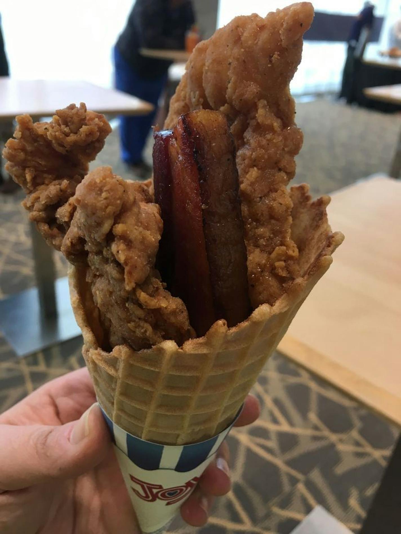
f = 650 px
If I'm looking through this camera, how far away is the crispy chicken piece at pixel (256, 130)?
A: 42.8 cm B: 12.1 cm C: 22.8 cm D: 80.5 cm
C: 22.8 cm

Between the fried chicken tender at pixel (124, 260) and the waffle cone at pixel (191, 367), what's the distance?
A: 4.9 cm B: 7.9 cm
A: 4.9 cm

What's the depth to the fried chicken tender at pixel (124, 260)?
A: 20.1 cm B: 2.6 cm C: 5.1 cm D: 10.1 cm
A: 20.1 cm

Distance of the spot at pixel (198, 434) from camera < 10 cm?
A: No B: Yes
A: No

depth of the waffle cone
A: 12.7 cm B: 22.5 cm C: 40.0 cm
B: 22.5 cm

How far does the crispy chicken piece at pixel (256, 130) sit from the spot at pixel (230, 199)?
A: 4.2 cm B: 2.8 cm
B: 2.8 cm

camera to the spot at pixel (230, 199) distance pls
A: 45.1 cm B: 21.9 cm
B: 21.9 cm

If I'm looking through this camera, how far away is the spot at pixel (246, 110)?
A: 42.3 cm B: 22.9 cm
B: 22.9 cm

